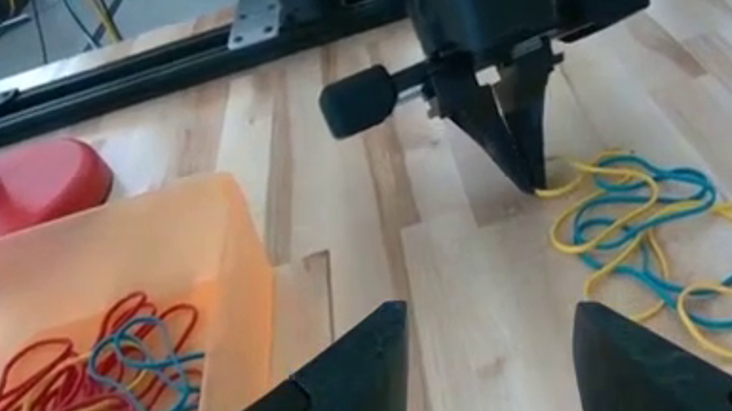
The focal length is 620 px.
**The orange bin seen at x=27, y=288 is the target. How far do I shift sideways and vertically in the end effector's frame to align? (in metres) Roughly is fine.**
The gripper should go 0.25 metres left and 0.11 metres down.

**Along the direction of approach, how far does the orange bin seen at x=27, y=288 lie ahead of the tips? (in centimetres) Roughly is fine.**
Roughly 23 centimetres.

